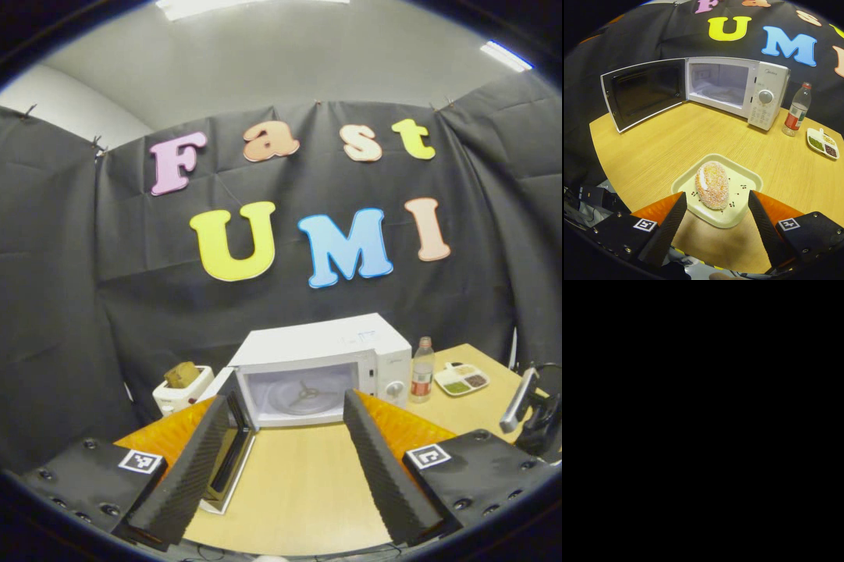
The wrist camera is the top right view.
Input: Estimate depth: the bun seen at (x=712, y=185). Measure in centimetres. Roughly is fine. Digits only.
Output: 19
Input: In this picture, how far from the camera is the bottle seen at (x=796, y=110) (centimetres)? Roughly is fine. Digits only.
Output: 34
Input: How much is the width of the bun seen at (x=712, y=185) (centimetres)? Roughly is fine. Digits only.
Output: 6
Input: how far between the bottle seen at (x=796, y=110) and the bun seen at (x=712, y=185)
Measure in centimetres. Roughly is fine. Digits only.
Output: 36
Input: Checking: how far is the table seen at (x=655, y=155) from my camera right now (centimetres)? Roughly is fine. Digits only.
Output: 29
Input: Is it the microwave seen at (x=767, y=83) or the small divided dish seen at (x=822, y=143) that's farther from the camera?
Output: small divided dish
